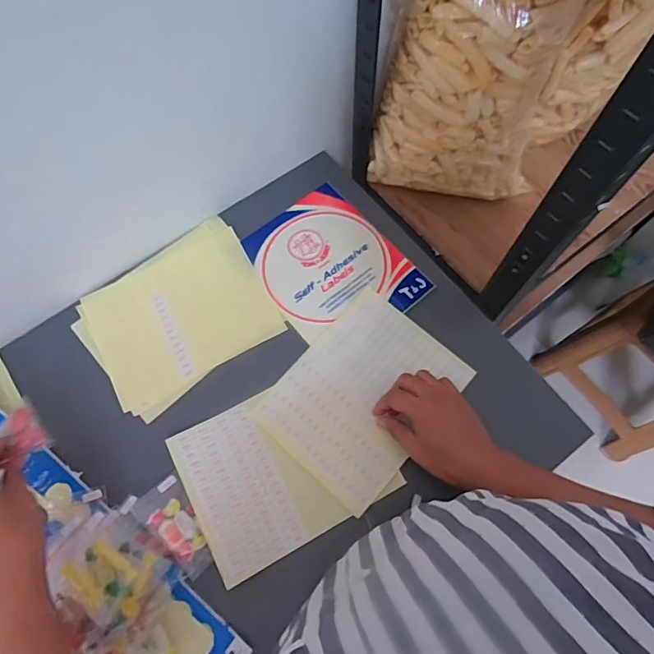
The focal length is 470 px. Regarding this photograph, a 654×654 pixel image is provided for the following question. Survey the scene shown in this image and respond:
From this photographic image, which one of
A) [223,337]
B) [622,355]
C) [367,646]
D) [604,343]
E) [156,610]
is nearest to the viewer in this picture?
[367,646]

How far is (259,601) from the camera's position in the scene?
450mm

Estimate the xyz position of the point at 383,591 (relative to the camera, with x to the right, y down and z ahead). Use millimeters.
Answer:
(32, 149, 262)

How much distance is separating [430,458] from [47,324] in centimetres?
46.2

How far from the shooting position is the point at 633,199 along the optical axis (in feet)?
2.126

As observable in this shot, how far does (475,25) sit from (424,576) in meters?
0.448

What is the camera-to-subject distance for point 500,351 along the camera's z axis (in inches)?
21.29

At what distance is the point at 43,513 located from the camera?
1.580 ft

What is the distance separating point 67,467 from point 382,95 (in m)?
0.552

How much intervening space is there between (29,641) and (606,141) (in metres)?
0.538

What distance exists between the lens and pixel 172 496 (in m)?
0.481

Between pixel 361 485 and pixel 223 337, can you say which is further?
pixel 223 337

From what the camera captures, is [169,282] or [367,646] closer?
[367,646]

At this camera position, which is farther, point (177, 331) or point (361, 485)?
point (177, 331)

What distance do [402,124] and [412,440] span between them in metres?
0.357

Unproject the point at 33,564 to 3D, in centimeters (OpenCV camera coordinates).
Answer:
(-22.6, 18.2, 35.7)

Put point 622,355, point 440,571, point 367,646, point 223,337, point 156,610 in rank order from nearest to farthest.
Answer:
point 367,646 < point 440,571 < point 156,610 < point 223,337 < point 622,355

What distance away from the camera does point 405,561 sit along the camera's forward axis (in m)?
0.281

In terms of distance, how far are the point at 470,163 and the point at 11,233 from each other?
1.796ft

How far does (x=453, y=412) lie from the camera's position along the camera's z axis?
0.465m

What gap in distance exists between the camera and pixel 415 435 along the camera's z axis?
18.28 inches

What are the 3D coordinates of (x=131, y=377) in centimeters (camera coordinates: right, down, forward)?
(-22.5, 5.8, 53.5)

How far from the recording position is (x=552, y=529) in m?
0.247
